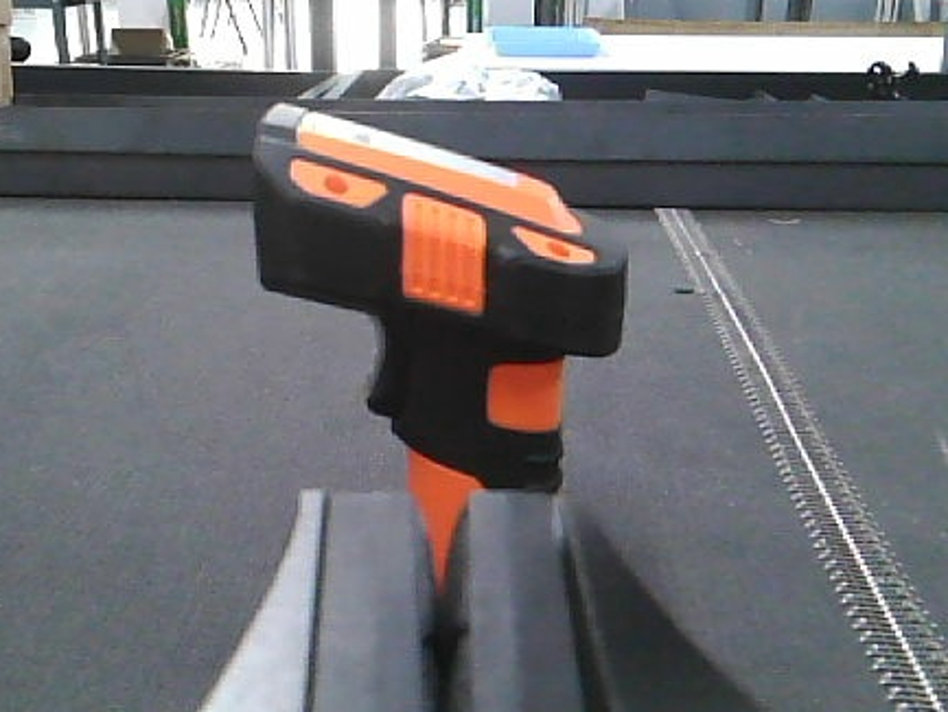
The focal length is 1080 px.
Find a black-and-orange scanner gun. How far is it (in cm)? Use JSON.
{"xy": [487, 281], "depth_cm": 26.3}
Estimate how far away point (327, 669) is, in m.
0.087
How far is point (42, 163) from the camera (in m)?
0.923
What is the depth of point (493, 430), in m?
0.293
